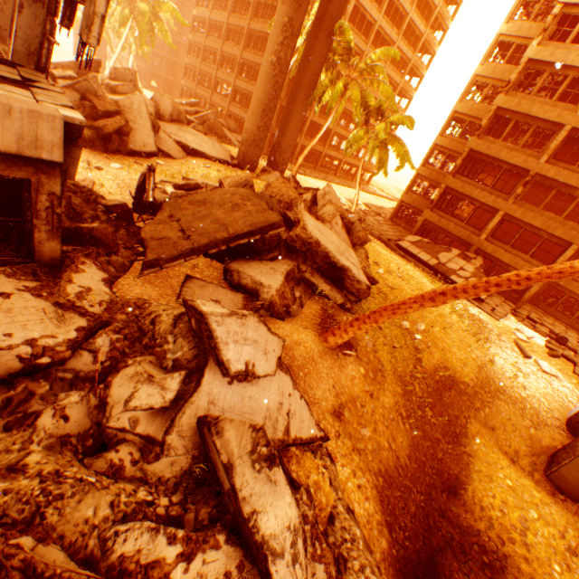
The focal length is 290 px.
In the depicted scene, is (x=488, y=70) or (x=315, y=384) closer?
(x=315, y=384)

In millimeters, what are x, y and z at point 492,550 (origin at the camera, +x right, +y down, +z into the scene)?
(5558, 7142, 7922)

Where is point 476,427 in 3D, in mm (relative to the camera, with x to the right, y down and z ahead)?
(7315, 5402, 11336)

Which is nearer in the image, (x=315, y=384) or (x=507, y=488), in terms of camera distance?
(x=315, y=384)

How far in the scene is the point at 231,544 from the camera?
3248mm

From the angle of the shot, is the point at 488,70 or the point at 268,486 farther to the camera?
the point at 488,70

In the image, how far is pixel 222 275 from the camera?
27.2ft

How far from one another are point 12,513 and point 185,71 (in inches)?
2315

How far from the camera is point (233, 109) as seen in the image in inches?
1513

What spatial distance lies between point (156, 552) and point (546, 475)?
14.2 meters

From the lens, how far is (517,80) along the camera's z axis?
67.5 feet

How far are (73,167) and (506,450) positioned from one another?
53.4 feet

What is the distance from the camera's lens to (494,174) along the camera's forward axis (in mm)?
33844

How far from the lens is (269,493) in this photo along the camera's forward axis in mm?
3168

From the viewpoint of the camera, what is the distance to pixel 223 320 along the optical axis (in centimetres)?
482

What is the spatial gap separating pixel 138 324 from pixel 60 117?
3366 millimetres

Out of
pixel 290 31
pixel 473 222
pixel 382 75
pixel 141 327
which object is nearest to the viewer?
pixel 141 327

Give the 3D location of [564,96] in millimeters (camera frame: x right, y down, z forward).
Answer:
(22155, -15585, 23359)

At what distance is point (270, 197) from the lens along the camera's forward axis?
10.5 m

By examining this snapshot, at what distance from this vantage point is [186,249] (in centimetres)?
672

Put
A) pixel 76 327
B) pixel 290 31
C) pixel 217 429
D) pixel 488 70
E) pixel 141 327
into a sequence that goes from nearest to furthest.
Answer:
pixel 217 429
pixel 76 327
pixel 141 327
pixel 290 31
pixel 488 70

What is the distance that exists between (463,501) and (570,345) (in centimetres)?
1698

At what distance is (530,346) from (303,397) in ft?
59.6
